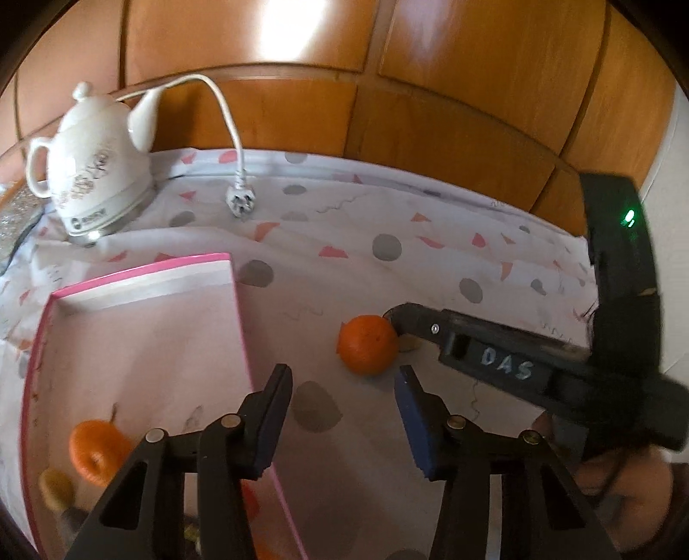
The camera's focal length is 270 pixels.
Does the loose orange fit in 24 millimetres of space side to side? Reply YES or NO.
NO.

